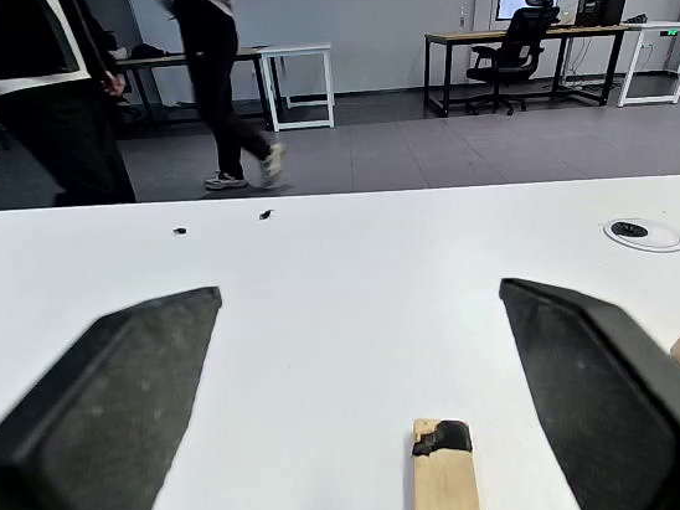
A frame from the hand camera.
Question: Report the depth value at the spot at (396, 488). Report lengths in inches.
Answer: 7 in

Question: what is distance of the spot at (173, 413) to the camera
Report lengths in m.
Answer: 0.07 m

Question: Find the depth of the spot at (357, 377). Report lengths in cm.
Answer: 23 cm

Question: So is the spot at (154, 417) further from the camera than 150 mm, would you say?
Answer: no

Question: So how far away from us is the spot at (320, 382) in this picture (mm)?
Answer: 230 mm

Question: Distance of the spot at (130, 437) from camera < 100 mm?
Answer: yes

